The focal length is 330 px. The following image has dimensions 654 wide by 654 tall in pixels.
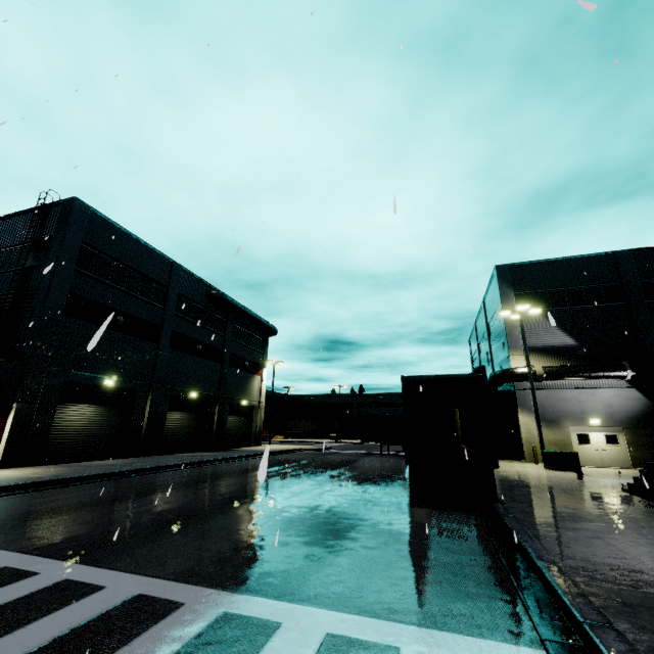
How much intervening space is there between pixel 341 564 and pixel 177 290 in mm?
25503

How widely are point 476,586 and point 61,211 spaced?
25476 mm

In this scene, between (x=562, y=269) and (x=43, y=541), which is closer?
(x=43, y=541)

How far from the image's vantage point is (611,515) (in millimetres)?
8289

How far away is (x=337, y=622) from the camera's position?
399 centimetres

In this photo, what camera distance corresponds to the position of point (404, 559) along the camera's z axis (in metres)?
5.98

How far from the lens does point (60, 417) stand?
18.2m

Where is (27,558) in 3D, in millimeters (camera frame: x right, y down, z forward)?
(-5302, 4092, 5781)

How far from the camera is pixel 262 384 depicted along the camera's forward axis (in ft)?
128

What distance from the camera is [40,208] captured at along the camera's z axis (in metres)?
20.4

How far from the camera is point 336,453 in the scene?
3234 cm

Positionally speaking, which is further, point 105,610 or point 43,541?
point 43,541

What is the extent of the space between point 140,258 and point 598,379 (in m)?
32.8

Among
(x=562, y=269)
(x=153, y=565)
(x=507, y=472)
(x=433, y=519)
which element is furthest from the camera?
(x=562, y=269)

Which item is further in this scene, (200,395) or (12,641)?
(200,395)

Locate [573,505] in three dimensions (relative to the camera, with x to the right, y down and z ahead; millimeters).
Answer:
(7093, 5125, 9398)

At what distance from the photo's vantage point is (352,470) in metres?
18.8

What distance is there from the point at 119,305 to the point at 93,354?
3667 mm

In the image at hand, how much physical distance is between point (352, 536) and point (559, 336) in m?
23.9

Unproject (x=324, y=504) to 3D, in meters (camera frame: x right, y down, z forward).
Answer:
(-0.08, 5.57, 10.28)

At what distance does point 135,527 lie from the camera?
762cm

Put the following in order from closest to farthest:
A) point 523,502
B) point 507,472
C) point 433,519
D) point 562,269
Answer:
1. point 433,519
2. point 523,502
3. point 507,472
4. point 562,269

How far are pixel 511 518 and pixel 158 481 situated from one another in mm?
13343
